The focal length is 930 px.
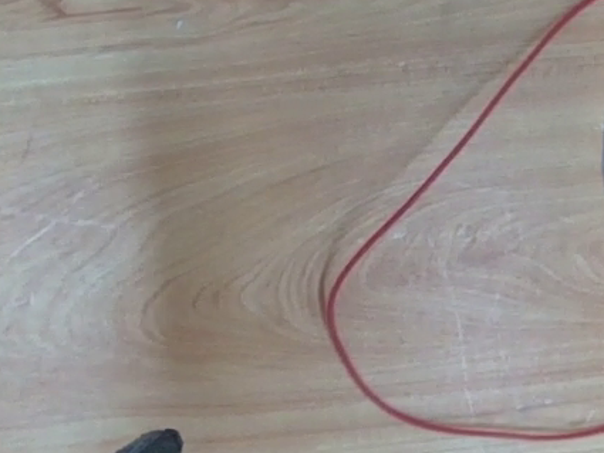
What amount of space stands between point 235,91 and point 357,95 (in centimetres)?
3.7

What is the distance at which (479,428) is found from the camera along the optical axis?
1.016 ft

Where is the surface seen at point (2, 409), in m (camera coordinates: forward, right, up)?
(0.290, -0.092, -0.057)

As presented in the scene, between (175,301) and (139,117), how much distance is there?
5.6cm

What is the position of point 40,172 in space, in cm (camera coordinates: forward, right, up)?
(28.4, -7.6, 1.5)

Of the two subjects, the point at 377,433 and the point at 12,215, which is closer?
the point at 12,215

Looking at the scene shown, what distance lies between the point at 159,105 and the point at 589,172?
0.456 feet

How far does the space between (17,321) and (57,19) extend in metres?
0.089

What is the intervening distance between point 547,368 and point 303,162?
0.360 ft

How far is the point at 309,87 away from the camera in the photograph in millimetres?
290

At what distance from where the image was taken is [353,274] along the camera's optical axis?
11.74 inches

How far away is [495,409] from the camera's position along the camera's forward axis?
310 mm

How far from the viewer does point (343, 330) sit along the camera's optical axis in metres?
0.300

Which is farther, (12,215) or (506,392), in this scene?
(506,392)

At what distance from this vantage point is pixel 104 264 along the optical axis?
28.9 centimetres

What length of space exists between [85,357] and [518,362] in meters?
0.142

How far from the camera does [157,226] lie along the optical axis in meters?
0.289

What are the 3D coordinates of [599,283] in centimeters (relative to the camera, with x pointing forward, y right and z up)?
(30.9, 10.2, -1.9)

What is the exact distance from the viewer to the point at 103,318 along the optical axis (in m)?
0.290

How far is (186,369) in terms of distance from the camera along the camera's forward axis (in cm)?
29.5

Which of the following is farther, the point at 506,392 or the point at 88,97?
the point at 506,392
